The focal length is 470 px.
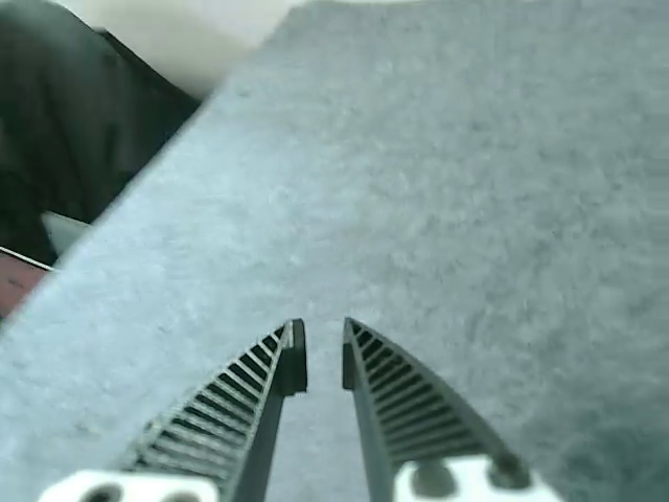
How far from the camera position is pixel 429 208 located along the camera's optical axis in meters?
0.339

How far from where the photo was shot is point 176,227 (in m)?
0.425

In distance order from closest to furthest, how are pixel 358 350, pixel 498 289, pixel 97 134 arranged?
1. pixel 358 350
2. pixel 498 289
3. pixel 97 134

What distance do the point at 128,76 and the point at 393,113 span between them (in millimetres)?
355

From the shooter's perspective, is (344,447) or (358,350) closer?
(358,350)

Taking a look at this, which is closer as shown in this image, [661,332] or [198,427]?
[198,427]

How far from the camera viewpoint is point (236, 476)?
7.8cm

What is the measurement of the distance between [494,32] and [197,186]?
12.22 inches

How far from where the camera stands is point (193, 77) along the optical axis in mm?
857

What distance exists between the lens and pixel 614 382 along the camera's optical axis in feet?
0.771

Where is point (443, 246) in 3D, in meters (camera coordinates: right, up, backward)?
(0.075, 0.004, -0.316)

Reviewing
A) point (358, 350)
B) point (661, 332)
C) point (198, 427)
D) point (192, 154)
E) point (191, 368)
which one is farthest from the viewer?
point (192, 154)

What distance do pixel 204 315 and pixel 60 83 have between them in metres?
0.429

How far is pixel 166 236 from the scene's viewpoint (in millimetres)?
421

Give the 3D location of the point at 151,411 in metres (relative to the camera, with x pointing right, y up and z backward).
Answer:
(-0.121, -0.106, -0.315)

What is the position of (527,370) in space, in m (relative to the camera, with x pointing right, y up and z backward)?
(0.104, -0.063, -0.252)

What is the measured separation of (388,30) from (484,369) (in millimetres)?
381

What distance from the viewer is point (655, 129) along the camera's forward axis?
31.3 centimetres

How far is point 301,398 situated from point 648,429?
17.8 centimetres

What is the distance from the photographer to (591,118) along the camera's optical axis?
337mm

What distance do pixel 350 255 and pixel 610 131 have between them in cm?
19.8

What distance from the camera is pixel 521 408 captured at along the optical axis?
0.243m

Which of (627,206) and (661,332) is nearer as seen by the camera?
(661,332)
